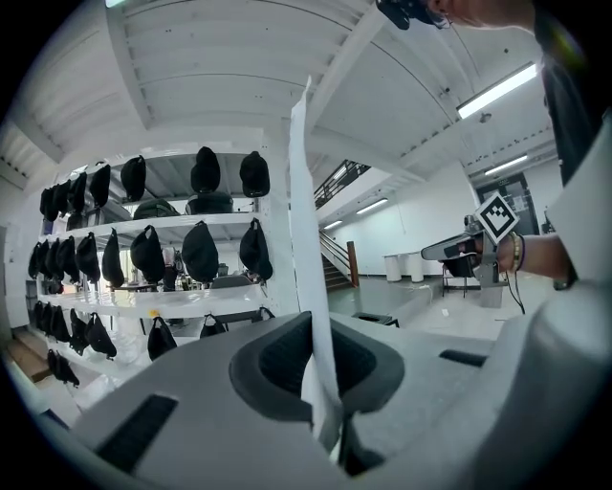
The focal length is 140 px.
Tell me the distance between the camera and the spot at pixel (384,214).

That's 4.01 m.

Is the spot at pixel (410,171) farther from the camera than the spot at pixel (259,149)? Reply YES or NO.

YES

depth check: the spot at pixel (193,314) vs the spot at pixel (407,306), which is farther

Probably the spot at pixel (407,306).

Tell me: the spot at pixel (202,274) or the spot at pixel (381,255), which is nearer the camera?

It's the spot at pixel (202,274).

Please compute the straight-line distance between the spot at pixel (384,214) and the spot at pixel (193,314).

It comes to 4.66 m.

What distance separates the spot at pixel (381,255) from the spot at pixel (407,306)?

My estimate is 2.51 m.

